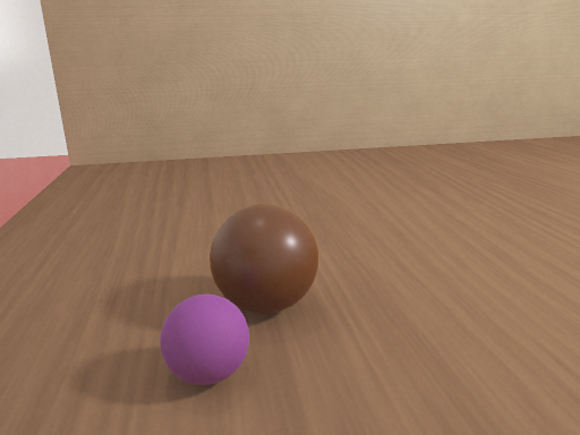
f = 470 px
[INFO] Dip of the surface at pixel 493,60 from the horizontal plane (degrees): 90°
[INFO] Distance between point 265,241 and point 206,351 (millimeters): 71 mm
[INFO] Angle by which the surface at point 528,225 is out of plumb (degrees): 90°
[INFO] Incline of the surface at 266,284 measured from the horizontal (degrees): 89°
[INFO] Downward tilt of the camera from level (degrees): 20°
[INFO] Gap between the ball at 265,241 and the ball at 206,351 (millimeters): 18 mm
